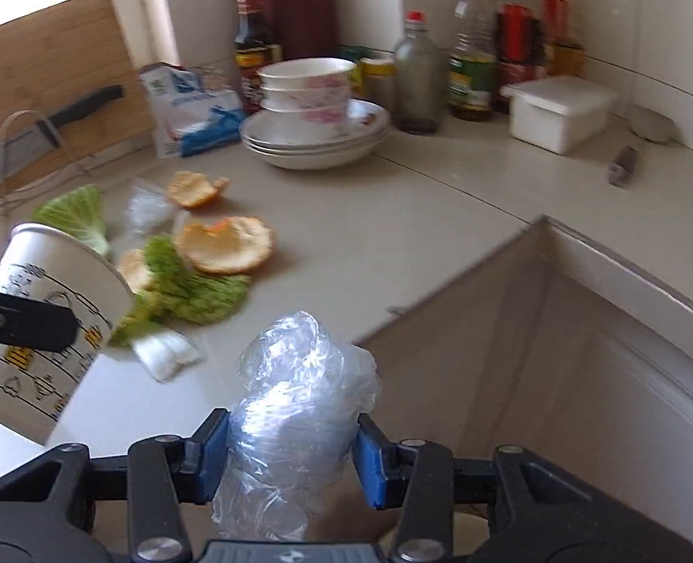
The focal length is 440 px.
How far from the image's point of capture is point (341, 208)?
1.431 ft

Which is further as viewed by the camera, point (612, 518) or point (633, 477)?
point (633, 477)

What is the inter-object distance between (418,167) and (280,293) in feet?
0.855

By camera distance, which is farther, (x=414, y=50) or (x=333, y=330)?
(x=414, y=50)

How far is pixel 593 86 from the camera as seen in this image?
61.9 centimetres

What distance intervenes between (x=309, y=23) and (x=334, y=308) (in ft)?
1.737

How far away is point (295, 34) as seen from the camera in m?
0.622

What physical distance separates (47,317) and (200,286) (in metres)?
0.211

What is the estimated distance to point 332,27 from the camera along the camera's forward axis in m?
0.648

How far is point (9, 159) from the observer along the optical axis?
0.440m

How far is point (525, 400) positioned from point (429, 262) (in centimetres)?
39.3

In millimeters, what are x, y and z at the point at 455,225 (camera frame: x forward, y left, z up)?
(406, -103, 54)

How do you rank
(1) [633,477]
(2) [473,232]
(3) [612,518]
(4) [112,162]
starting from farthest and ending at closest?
(4) [112,162] > (1) [633,477] > (2) [473,232] > (3) [612,518]

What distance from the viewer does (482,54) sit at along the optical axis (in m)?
0.590

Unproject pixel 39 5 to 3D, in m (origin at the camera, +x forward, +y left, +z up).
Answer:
(0.523, 0.509, 0.507)

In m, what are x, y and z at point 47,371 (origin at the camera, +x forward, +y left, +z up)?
(0.138, 0.113, -0.033)

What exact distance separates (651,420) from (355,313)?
1.370 ft

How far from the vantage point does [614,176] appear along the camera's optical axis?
47.6 centimetres

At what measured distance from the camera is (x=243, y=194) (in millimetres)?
475

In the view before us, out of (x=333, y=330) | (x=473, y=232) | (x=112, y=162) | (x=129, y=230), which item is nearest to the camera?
(x=333, y=330)

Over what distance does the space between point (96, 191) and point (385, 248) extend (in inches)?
12.37

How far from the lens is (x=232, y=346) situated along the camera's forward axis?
295 mm

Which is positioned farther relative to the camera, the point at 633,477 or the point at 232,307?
the point at 633,477
